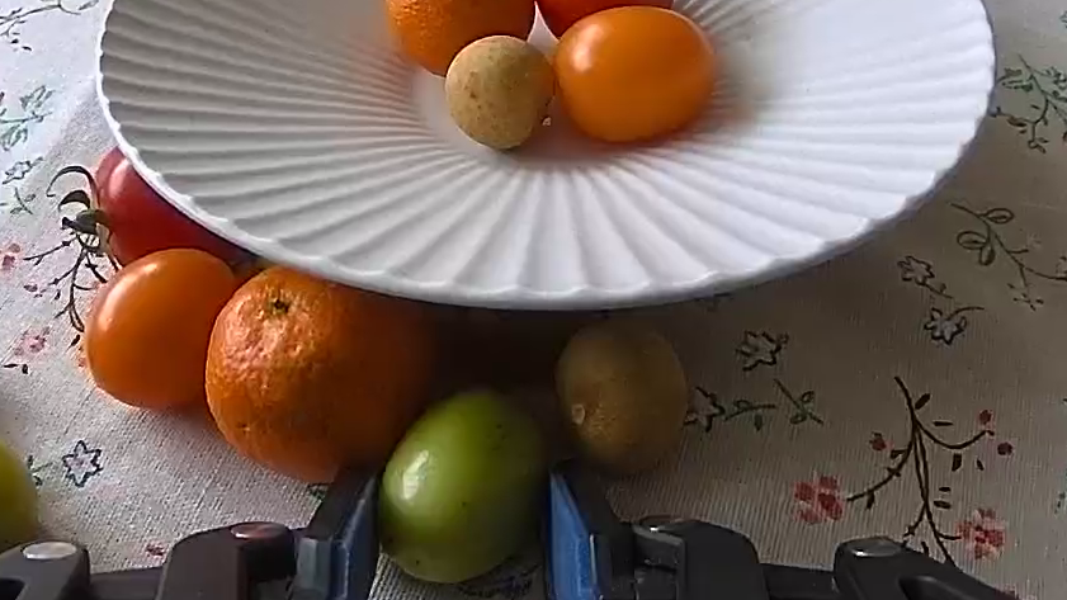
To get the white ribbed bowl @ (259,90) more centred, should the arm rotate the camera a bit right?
no
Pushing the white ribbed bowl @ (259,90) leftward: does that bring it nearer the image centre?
no
